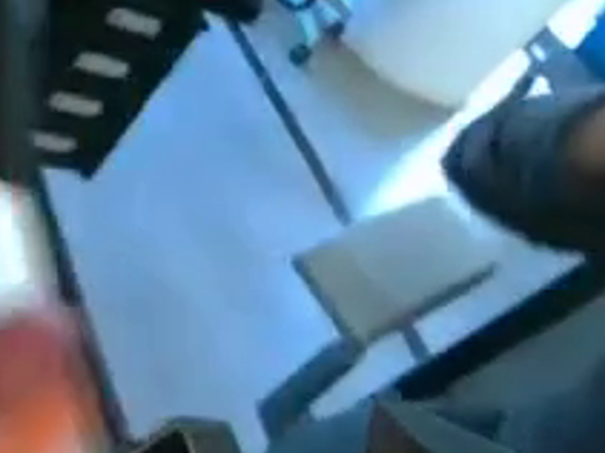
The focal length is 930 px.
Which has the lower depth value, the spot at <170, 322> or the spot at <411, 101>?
The spot at <170, 322>.
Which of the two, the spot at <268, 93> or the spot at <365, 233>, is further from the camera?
The spot at <268, 93>.
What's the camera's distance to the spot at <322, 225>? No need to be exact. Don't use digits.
Two hundred fifty-six centimetres.
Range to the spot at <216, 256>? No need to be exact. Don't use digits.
Two hundred twelve centimetres.
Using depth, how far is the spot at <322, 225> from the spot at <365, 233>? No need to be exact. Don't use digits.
One hundred seventy centimetres.
